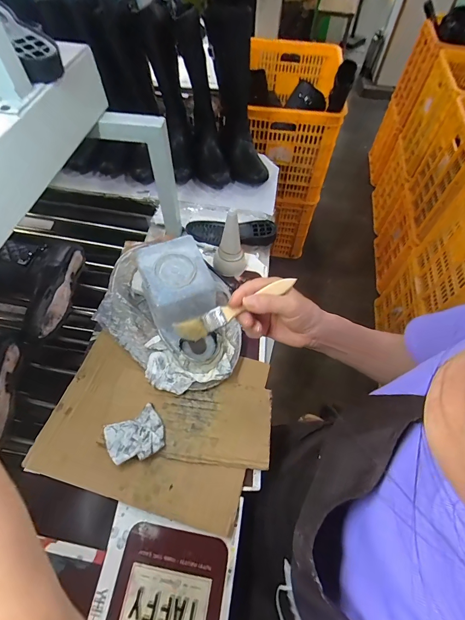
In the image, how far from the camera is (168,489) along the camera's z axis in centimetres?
43.6

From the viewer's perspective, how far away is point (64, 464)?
17.94 inches

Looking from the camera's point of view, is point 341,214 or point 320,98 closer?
point 320,98

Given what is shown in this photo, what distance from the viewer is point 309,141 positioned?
116.1cm

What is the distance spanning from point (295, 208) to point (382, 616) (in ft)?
4.77

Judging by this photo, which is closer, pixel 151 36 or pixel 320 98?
pixel 151 36

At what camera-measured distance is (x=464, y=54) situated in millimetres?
1361

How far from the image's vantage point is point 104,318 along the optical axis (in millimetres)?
551

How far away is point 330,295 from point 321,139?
792mm

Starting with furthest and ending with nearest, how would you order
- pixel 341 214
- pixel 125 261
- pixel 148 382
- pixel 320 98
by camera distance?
1. pixel 341 214
2. pixel 320 98
3. pixel 125 261
4. pixel 148 382

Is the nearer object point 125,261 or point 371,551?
point 371,551

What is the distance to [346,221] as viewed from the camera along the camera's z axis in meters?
1.77

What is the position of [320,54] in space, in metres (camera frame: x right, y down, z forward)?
(0.394, -1.144, 1.373)

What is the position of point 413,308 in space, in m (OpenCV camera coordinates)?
(0.706, -0.007, 1.196)

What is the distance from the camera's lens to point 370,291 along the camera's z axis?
1.66 m

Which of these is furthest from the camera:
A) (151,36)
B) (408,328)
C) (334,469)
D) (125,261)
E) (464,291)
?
(464,291)

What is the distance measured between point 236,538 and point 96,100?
702mm

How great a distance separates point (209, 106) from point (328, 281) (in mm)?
1143

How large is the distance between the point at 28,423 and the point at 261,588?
62.9cm

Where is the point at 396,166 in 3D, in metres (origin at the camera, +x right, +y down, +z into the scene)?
(0.906, -0.791, 1.688)

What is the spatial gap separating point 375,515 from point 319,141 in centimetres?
124.0

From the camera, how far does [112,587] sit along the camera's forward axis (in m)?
0.40

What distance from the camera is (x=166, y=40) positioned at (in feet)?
2.27
